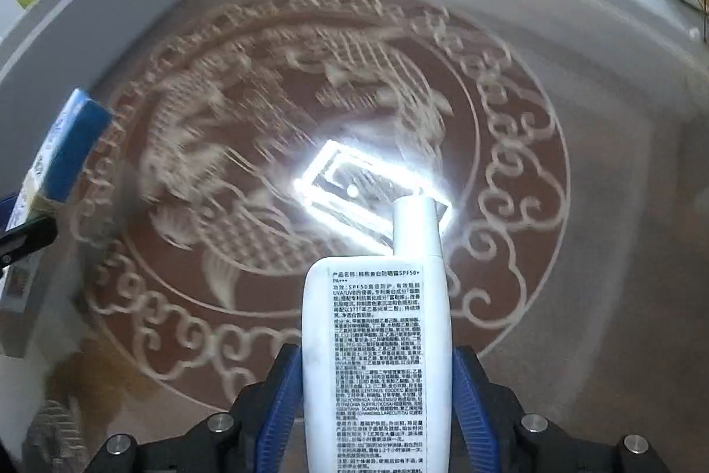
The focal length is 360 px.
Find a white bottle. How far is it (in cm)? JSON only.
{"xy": [379, 344], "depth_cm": 11.2}
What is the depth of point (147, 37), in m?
0.29
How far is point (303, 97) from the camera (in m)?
0.23
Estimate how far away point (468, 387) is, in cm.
9.7
